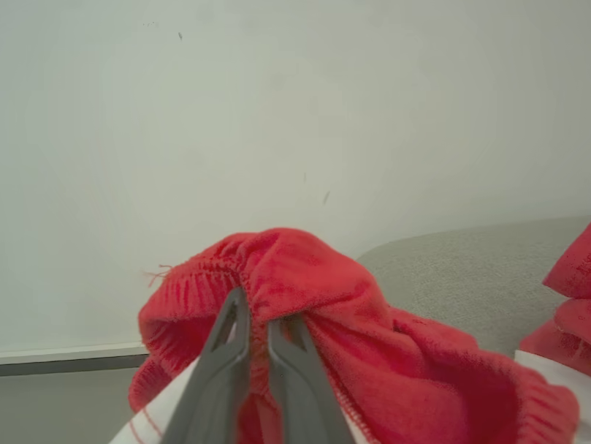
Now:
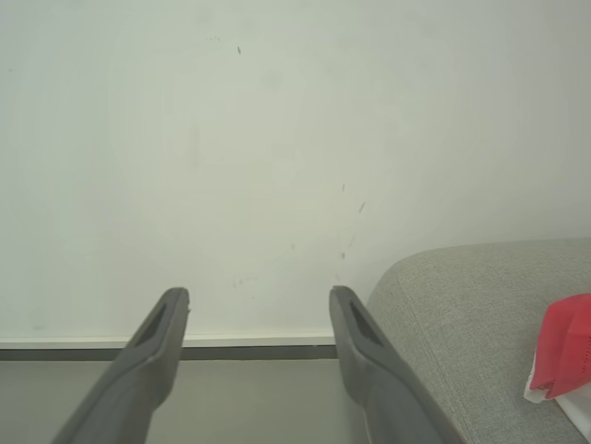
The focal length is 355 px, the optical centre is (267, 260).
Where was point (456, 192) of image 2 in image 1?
[422, 176]
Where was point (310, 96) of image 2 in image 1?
[261, 81]
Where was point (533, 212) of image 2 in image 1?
[502, 193]
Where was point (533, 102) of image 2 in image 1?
[497, 76]
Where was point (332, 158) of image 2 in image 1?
[290, 147]
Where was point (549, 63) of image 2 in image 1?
[511, 34]
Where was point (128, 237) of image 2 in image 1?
[81, 242]
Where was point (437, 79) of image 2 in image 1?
[394, 56]
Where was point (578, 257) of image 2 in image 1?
[547, 240]
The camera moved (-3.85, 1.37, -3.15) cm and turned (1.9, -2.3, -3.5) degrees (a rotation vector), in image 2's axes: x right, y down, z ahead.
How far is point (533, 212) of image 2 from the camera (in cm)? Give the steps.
Same point in image 1: (502, 193)
Lens distortion: small
Corrected for the turn = (502, 193) rotated by (-1.9, 2.3, 3.5) degrees = (525, 219)
Shift in x = 525 - 533 = -8 px, too small to triangulate
Estimated depth ≈ 57.2 cm
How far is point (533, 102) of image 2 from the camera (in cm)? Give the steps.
Same point in image 1: (497, 76)
Lens distortion: too large to triangulate
Estimated depth ≈ 49.3 cm
